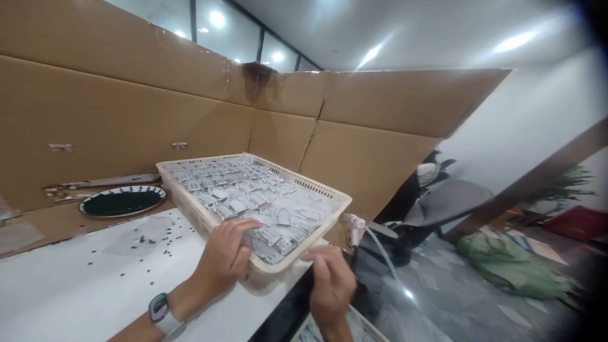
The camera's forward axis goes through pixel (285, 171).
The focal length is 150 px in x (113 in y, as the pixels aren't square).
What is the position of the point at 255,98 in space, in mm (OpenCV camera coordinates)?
(-139, -447, 697)

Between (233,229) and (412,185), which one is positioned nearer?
(233,229)

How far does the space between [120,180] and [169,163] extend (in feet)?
0.591

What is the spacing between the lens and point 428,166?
1.827 meters

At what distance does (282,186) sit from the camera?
562mm

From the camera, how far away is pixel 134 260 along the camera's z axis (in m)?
0.334

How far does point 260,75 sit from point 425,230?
137.1cm

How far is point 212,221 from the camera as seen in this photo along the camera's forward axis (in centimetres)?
31.6

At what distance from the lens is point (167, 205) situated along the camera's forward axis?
1.680 ft

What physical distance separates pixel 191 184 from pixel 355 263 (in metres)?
1.366

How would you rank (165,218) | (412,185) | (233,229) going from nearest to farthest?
1. (233,229)
2. (165,218)
3. (412,185)

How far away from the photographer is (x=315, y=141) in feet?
1.916

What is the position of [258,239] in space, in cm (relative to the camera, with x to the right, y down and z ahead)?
(-5.6, 18.6, 30.9)

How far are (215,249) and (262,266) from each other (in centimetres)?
8.7

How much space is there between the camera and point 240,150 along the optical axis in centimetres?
80.0

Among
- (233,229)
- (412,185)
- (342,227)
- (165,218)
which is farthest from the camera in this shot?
(412,185)

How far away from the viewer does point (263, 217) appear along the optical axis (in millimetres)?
371

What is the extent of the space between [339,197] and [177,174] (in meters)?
0.570

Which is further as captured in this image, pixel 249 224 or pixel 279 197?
pixel 279 197

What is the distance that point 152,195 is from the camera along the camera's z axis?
1.754ft

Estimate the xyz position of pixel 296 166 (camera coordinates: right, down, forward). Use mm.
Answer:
(50, -26, 684)

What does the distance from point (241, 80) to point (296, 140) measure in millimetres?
380

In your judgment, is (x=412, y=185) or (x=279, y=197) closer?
(x=279, y=197)
